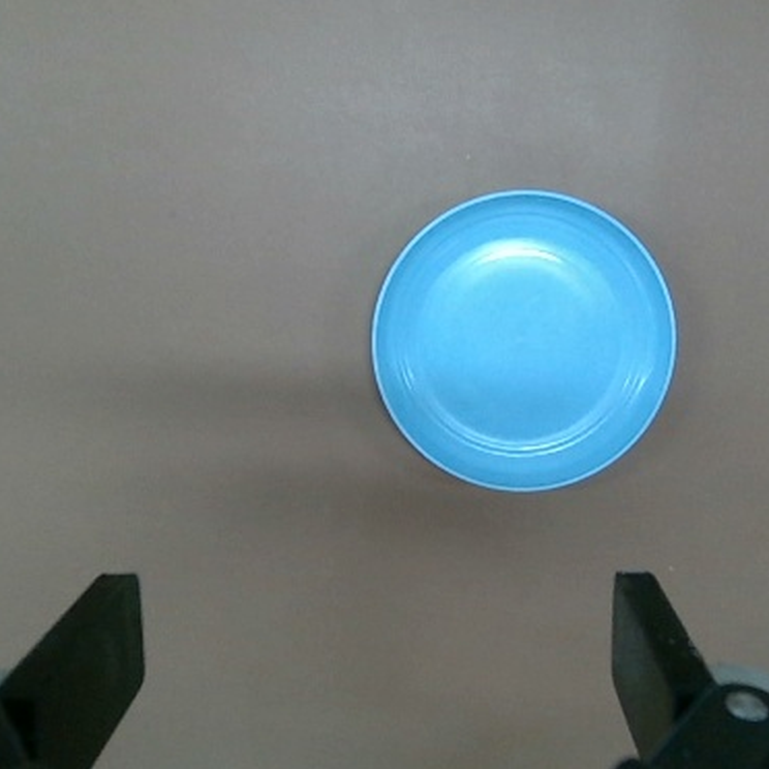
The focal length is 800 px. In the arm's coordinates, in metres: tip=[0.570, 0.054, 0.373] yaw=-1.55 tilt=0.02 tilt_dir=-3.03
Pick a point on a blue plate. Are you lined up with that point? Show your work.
Blue plate: at (521, 340)
Going straight down, the gripper lands at: (414, 322)
Gap right in the image ~ 0.072 m
Gap up in the image ~ -0.013 m
Image right, in the arm's axes = (cos(yaw), sin(yaw)) = (cos(-1.55), sin(-1.55)) = (0.021, -1.000)
Image up, in the arm's axes = (-sin(yaw), cos(yaw)) = (1.000, 0.021)
Move = gap right * image right + gap up * image up = 0.072 * (0.021, -1.000) + (-0.013) * (1.000, 0.021) = (-0.011, -0.072) m
New position = tip + move = (0.570, 0.054) + (-0.011, -0.072) = (0.559, -0.018) m
Distance to move = sqrt((-0.011)**2 + (-0.072)**2) = 0.073 m
Lined up (within 0.02 m)? 0.073 >= 0.02, so no
